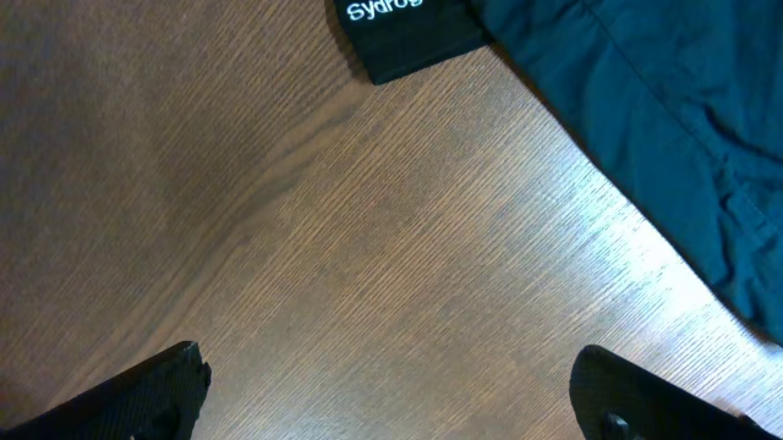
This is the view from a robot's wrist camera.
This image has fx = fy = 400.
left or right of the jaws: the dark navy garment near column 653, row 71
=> Right
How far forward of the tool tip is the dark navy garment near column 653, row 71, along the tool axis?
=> 15.6 cm
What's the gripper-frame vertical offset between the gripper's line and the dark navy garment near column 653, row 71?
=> 5.5 cm up
